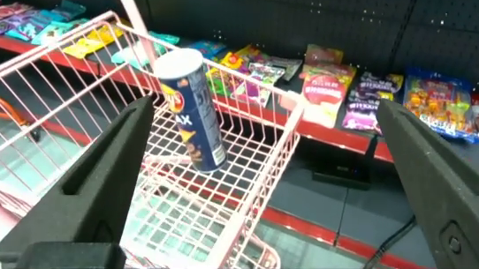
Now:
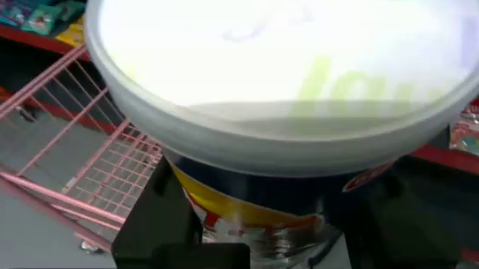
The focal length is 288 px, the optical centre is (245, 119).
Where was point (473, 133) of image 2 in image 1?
out of view
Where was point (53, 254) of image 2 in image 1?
out of view
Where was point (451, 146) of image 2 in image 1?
out of view
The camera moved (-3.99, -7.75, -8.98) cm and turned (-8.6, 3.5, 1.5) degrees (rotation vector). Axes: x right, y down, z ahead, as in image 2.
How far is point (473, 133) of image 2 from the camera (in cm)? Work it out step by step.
Match in image 1: out of view, so can't triangulate
Depth ≈ 73.3 cm
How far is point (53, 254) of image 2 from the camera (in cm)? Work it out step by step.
Match in image 1: out of view, so can't triangulate
Depth ≈ 109.2 cm
